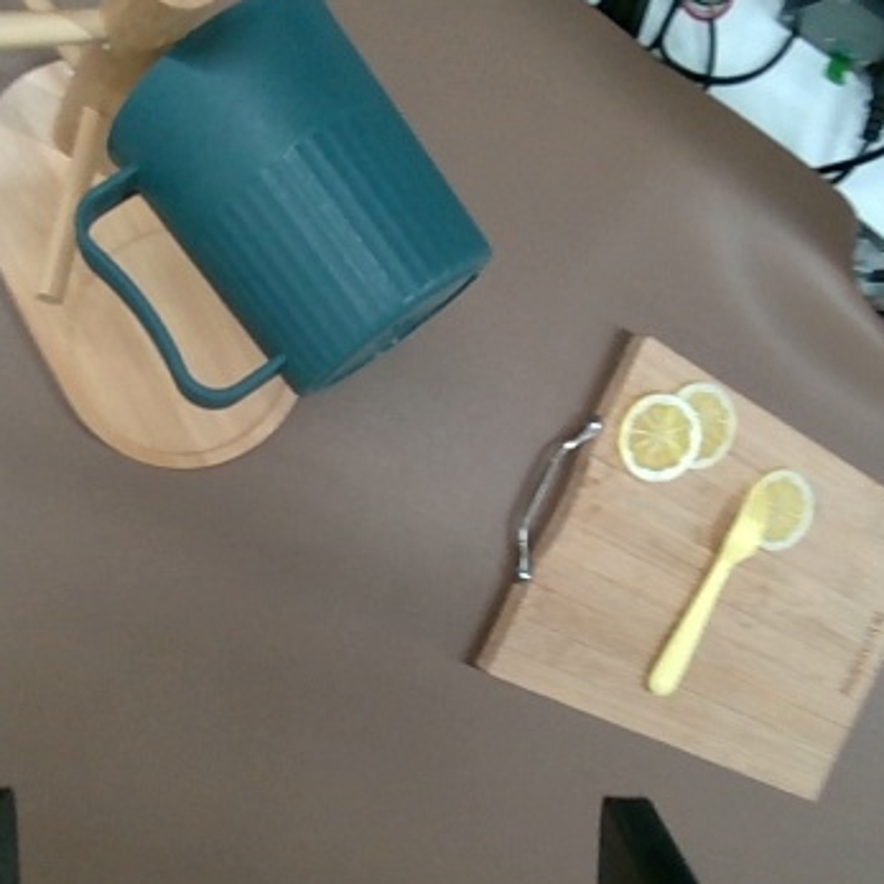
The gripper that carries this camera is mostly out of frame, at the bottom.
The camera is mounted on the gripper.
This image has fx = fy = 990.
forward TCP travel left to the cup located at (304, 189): 0.12 meters.
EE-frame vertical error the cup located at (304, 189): 0.13 meters up.
